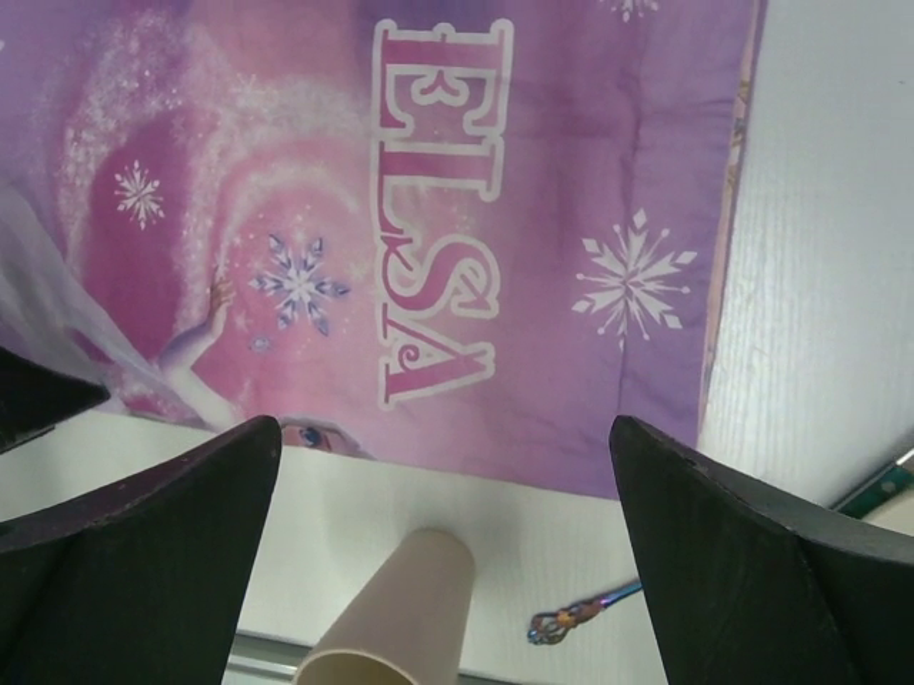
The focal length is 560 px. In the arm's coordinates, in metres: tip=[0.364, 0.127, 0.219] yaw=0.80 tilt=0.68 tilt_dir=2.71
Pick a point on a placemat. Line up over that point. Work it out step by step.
Placemat: at (543, 286)
Going straight down, the gripper lands at: (533, 308)
Offset right in the image ≈ 0.006 m
Offset up in the image ≈ 0.014 m
Image right, in the arm's axes = (cos(yaw), sin(yaw)) = (cos(0.80), sin(0.80)) = (0.697, 0.717)
Image up, in the arm's axes = (-sin(yaw), cos(yaw)) = (-0.717, 0.697)
Move = offset right · image right + offset up · image up = 0.006 · (0.697, 0.717) + 0.014 · (-0.717, 0.697) = (-0.006, 0.014) m
New position = tip + move = (0.364, 0.127) + (-0.006, 0.014) = (0.358, 0.141) m
Length of the move = √((-0.006)² + 0.014²) = 0.015 m
Already lined up (within 0.02 m)? 0.015 < 0.02, so yes
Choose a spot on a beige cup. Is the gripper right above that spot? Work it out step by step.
Beige cup: at (407, 614)
Going straight down, the gripper lands at: (533, 308)
Offset right in the image ≈ -0.055 m
Offset up in the image ≈ -0.165 m
Image right, in the arm's axes = (cos(yaw), sin(yaw)) = (cos(0.80), sin(0.80)) = (0.697, 0.717)
Image up, in the arm's axes = (-sin(yaw), cos(yaw)) = (-0.717, 0.697)
Move = offset right · image right + offset up · image up = -0.055 · (0.697, 0.717) + (-0.165) · (-0.717, 0.697) = (0.080, -0.154) m
New position = tip + move = (0.364, 0.127) + (0.080, -0.154) = (0.444, -0.027) m
Length of the move = √(0.080² + (-0.154)²) = 0.174 m
Lined up (within 0.02 m)? 0.174 ≥ 0.02, so no
